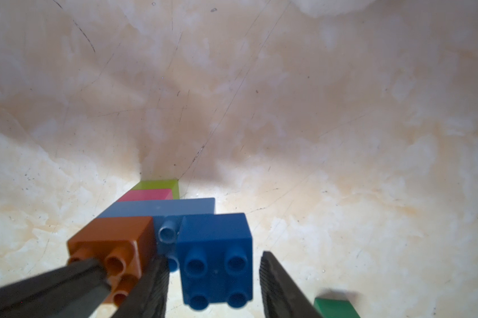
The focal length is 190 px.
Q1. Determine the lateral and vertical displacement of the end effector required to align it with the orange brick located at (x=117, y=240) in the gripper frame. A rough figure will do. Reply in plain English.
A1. Translate 40 mm to the left and 25 mm up.

